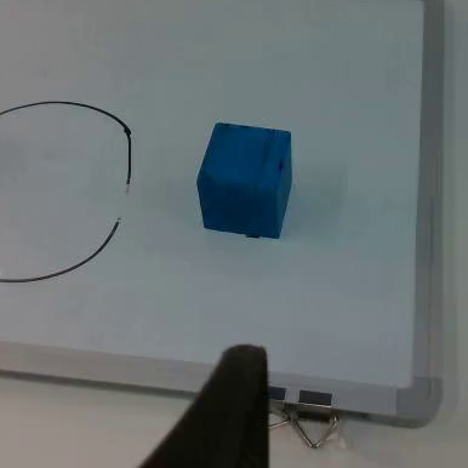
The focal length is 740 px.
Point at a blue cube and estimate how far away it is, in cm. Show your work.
Pixel: (245, 176)
Opposite edges: (235, 232), (254, 127)
Span in pixels = sqrt((254 - 235)^2 + (232 - 127)^2) = 107 px
Actual span: about 6.7 cm
Depth = focal length * actual span / span in pixels = 740 * 6.7 / 107 = 46.3 cm
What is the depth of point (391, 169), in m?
0.505
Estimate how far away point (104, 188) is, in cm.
49.4
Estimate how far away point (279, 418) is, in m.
0.396
